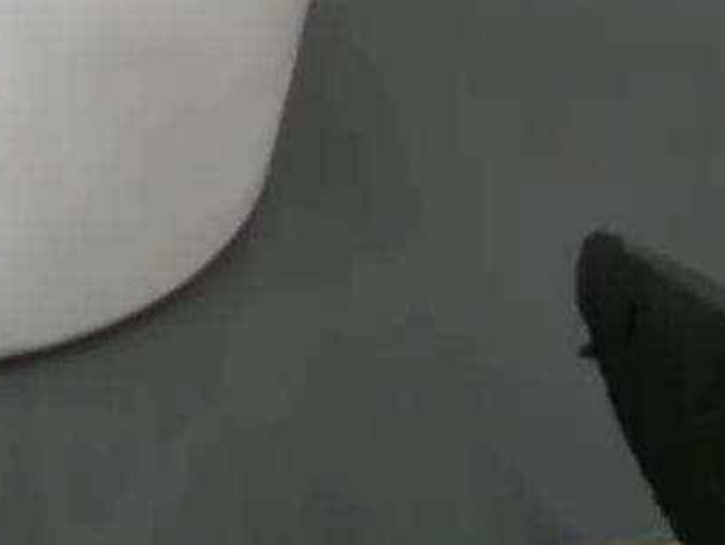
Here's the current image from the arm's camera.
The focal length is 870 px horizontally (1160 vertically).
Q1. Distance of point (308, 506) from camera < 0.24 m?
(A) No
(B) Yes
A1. B

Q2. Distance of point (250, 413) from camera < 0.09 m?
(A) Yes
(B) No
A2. B

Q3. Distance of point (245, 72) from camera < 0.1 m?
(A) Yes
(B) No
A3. B

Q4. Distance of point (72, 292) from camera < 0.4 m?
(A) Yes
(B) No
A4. A

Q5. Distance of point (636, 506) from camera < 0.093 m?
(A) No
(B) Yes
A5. A

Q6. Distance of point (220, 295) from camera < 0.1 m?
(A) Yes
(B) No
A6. B

